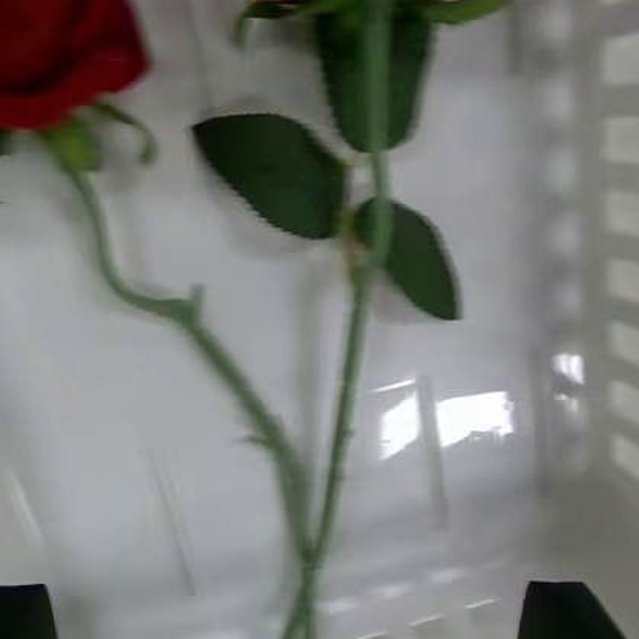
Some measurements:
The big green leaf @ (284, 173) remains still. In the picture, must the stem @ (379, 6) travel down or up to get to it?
down
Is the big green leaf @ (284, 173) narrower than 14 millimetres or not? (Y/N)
N
